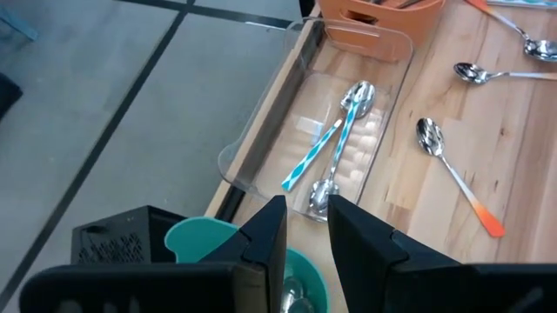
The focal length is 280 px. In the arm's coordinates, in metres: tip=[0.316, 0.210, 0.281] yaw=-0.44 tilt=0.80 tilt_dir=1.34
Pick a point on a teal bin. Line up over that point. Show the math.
Teal bin: pixel (197, 234)
Spot straight below the gripper: (337, 263)
Error right in the image ≈ -0.152 m
Error up in the image ≈ 0.029 m
Image right, in the arm's axes = (cos(yaw), sin(yaw)) = (cos(-0.44), sin(-0.44)) = (0.905, -0.426)
Image up, in the arm's axes = (-sin(yaw), cos(yaw)) = (0.426, 0.905)
Move = error right · image right + error up · image up = -0.152 · (0.905, -0.426) + 0.029 · (0.426, 0.905) = (-0.125, 0.091) m
Target = tip + move = (0.316, 0.210) + (-0.125, 0.091) = (0.191, 0.301) m
Distance to move = √((-0.125)² + 0.091²) = 0.155 m
Lined up before moving (within 0.02 m)? 0.155 ≥ 0.02, so no
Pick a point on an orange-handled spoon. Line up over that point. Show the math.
Orange-handled spoon: pixel (428, 130)
Spot straight below the gripper: (337, 263)
Error right in the image ≈ 0.135 m
Error up in the image ≈ 0.163 m
Image right, in the arm's axes = (cos(yaw), sin(yaw)) = (cos(-0.44), sin(-0.44)) = (0.905, -0.426)
Image up, in the arm's axes = (-sin(yaw), cos(yaw)) = (0.426, 0.905)
Move = error right · image right + error up · image up = 0.135 · (0.905, -0.426) + 0.163 · (0.426, 0.905) = (0.192, 0.090) m
Target = tip + move = (0.316, 0.210) + (0.192, 0.090) = (0.508, 0.300) m
Distance to move = √(0.192² + 0.090²) = 0.212 m
Lined up before moving (within 0.02 m)? 0.212 ≥ 0.02, so no
